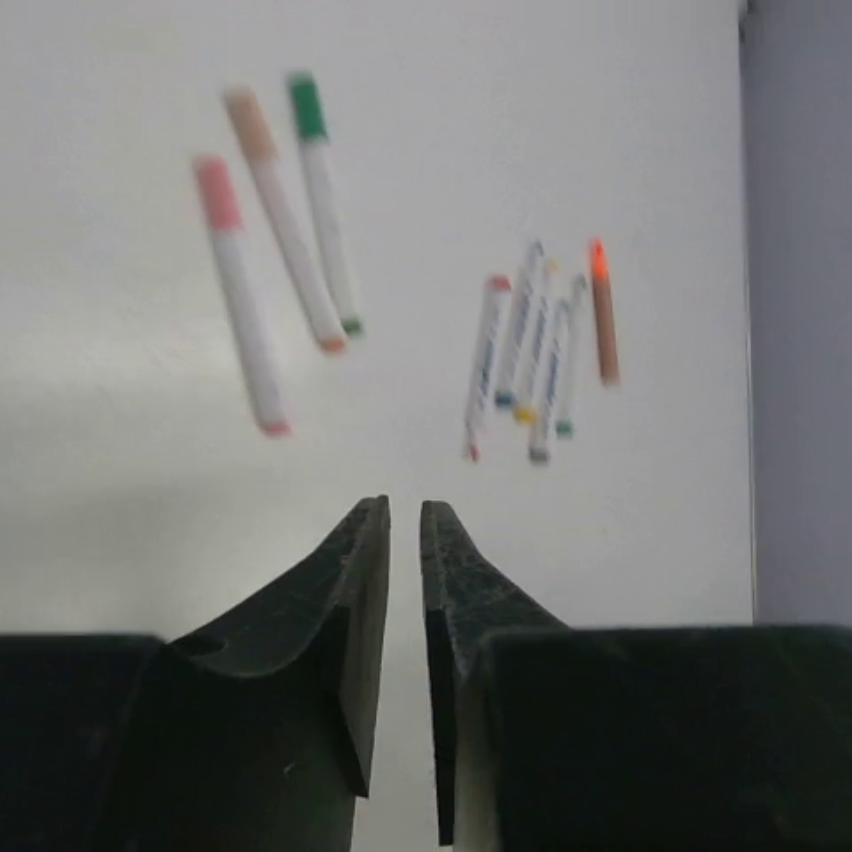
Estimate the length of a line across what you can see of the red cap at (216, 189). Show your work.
Actual span: about 3.1 cm
Edge pixels: (207, 157), (228, 230)
Apparent span = sqrt((228 - 207)^2 + (230 - 157)^2) = 76 px
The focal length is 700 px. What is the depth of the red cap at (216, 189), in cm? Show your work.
Depth = focal length * actual span / apparent span = 700 * 3.1 / 76 = 28.6 cm
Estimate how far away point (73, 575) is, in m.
0.26
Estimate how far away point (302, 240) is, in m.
0.32
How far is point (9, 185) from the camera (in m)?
0.24
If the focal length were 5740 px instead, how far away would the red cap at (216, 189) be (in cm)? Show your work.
Depth = focal length * actual span / apparent span = 5740 * 3.1 / 76 = 234.1 cm
